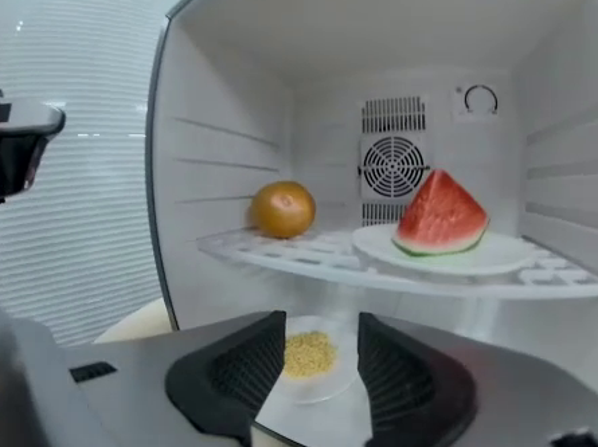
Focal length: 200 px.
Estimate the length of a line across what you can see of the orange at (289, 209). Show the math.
Real size ≈ 7.4 cm
Endpoints: (249, 209), (316, 209)
Apparent size = 316 − 249 = 67 px
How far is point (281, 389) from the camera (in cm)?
19.6
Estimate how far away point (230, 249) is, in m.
0.181
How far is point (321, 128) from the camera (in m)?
0.302
